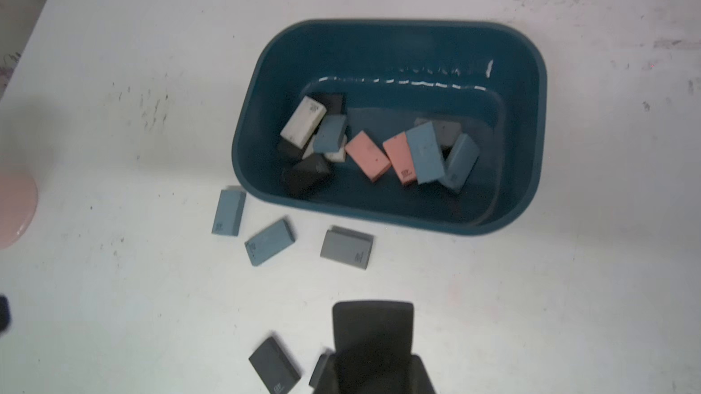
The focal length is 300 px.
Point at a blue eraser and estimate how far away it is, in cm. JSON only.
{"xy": [424, 147], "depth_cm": 25.4}
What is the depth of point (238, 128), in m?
0.261
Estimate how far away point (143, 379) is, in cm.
29.2
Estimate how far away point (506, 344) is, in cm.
24.2
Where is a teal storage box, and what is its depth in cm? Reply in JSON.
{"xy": [463, 73], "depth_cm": 28.8}
